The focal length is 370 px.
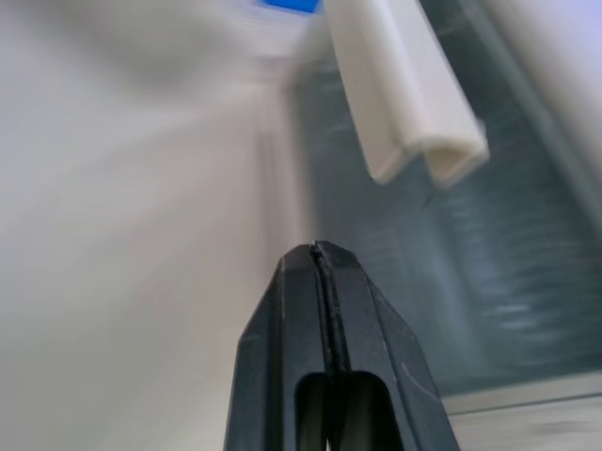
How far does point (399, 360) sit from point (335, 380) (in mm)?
11

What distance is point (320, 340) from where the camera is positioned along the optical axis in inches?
2.41

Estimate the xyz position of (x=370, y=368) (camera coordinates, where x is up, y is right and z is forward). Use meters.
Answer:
(-0.022, 0.011, 0.057)

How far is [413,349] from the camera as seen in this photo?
2.42 inches

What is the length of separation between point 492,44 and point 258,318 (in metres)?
0.155

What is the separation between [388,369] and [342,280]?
0.061 feet

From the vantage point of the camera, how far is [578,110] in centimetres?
12.2

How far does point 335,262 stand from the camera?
7.6cm

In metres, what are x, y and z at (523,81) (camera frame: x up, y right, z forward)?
(0.057, 0.090, 0.145)

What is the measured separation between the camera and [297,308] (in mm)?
66

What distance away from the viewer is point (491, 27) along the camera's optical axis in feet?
0.507

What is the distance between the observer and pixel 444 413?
55 mm

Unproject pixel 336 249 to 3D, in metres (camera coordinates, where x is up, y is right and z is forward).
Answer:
(-0.006, 0.009, 0.084)

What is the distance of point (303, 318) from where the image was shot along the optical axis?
6.4 centimetres

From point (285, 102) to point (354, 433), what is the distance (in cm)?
27.1

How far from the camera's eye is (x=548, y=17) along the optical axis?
139mm
